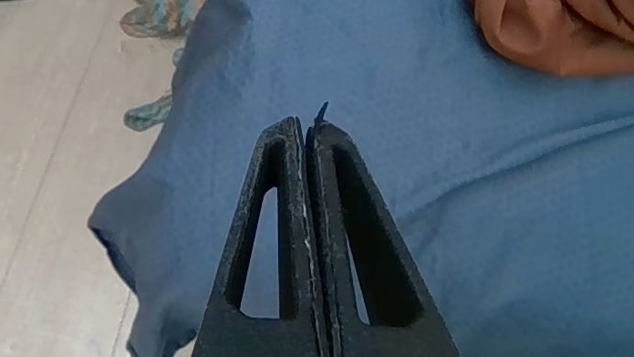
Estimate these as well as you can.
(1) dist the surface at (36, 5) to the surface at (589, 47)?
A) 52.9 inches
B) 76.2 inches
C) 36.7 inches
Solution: C
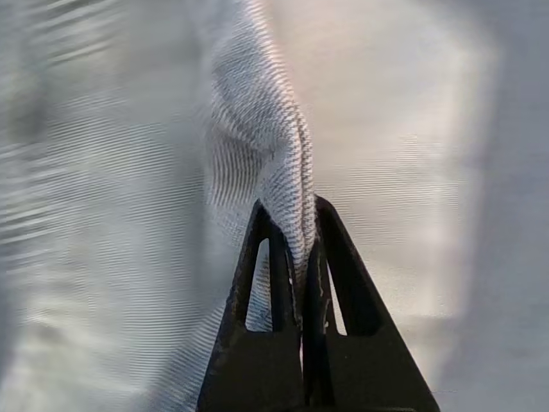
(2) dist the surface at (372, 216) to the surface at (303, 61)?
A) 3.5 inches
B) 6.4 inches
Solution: A
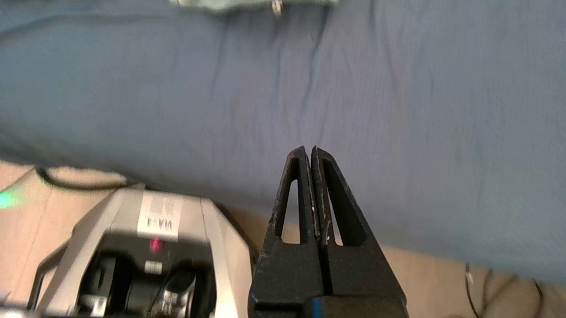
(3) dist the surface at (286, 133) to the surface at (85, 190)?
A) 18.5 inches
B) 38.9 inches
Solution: B
